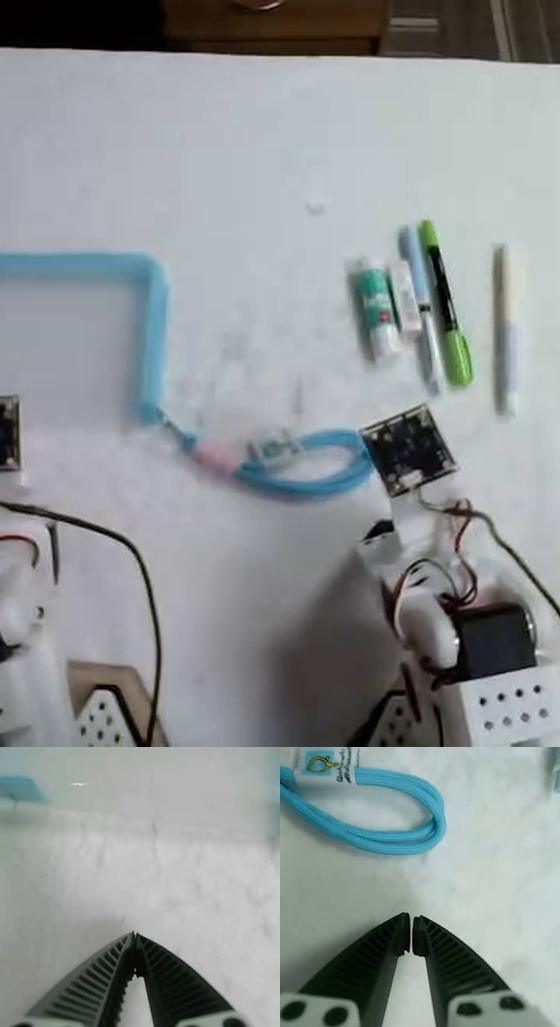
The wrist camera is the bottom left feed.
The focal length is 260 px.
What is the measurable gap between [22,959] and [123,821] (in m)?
0.104

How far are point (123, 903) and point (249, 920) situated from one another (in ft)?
0.246

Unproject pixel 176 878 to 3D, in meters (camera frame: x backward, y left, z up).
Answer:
(-0.162, -0.023, 0.005)

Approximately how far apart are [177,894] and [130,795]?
0.070 meters

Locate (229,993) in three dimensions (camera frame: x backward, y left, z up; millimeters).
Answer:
(-149, -50, -60)

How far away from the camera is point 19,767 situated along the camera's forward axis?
170 millimetres

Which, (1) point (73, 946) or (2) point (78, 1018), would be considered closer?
(2) point (78, 1018)

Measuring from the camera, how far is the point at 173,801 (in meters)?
0.169

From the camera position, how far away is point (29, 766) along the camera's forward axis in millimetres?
170

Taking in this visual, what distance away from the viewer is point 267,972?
0.491 feet

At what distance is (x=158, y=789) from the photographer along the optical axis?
168 mm

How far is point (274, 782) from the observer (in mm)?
159

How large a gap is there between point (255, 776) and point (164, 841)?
6.8 centimetres

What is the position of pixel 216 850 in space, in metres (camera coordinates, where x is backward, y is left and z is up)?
(-0.164, -0.047, 0.023)

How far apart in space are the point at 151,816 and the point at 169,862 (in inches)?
1.29

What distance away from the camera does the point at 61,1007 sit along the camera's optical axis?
3.25 inches

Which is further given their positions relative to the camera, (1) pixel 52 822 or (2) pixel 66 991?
(1) pixel 52 822

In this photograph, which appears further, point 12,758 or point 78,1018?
point 12,758

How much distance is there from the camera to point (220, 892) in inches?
6.27

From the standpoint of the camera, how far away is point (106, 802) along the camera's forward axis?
0.559 feet
